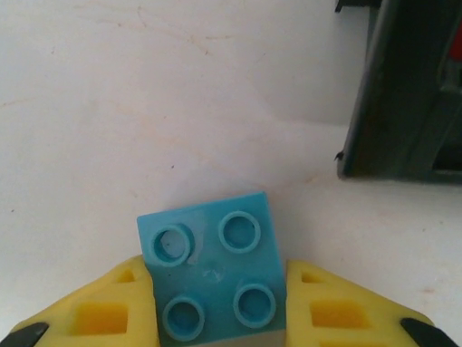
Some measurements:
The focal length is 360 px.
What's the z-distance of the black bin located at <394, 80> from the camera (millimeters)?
~55 millimeters.
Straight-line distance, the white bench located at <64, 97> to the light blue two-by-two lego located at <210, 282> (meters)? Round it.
~0.08 meters.
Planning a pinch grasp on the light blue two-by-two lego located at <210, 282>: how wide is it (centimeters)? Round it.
~3 centimeters.
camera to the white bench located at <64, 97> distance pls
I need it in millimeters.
~117 millimeters.
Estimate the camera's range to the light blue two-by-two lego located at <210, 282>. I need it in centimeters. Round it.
~8 centimeters.
